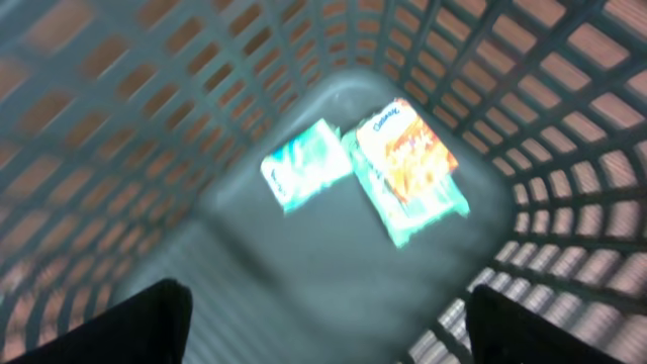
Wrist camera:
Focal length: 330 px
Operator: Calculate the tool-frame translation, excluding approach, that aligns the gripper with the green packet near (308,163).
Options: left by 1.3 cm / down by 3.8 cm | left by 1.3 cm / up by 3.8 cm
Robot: left by 1.3 cm / down by 3.8 cm
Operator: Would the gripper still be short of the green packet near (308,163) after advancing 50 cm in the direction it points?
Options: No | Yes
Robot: No
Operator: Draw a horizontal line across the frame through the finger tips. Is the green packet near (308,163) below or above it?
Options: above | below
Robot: above
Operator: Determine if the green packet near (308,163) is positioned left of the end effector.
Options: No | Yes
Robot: Yes
